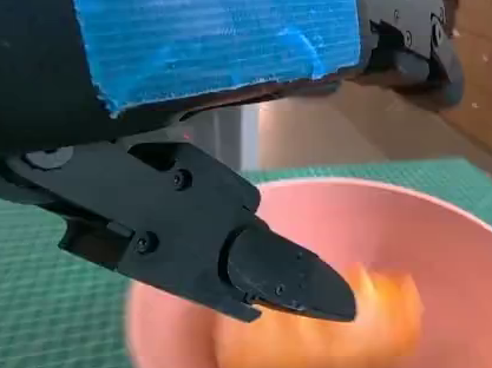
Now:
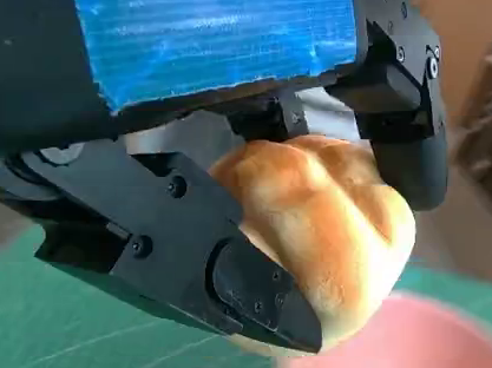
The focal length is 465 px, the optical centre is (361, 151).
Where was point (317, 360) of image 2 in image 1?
hidden
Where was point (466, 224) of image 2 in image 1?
[410, 128]
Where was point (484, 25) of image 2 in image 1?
out of view
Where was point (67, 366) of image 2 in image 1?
out of view
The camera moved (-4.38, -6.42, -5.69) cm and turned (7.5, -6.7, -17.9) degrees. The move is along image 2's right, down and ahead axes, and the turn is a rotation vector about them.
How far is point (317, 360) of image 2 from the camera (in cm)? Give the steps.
Match in image 1: hidden, so can't triangulate
Depth ≈ 30.3 cm
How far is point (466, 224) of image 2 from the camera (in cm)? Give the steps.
Match in image 1: (410, 128)
Lens distortion: small
Without the rotation = (410, 128) rotated by (-7.5, 6.7, 17.9) degrees = (461, 213)
Disparity in y = 213 − 224 = -11 px
Pixels from centre = 213 − 151 = 62 px
Depth = (focal length × move down − pixels from centre × move ahead) / disparity = (465 × (-6.42) − 62 × (-5.69)) / (-11) = (-2985.3 − (-352.78)) / (-11) = -2632.52 / (-11) = 239.3 cm
